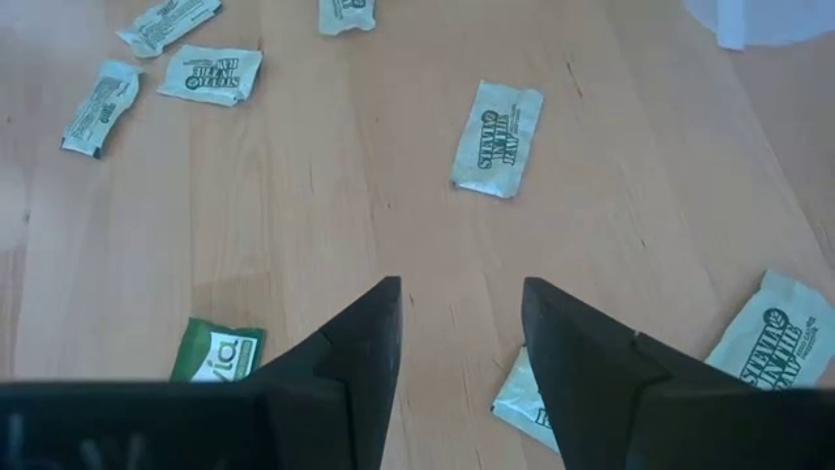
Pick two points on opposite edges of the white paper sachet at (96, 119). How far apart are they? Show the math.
Actual size ≈ 5.9 cm
Edge pixels: (79, 151), (128, 64)
Size in pixels = √((128 - 79)² + (151 - 64)²) = 100 px
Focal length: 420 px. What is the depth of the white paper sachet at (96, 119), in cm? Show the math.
Distance = focal length × actual size / size in pixels = 420 × 5.9 / 100 = 24.8 cm
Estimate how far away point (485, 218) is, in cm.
19.9
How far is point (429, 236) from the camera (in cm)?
20.0
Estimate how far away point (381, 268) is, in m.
0.198
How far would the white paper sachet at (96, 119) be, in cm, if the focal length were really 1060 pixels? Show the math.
Distance = focal length × actual size / size in pixels = 1060 × 5.9 / 100 = 62.5 cm
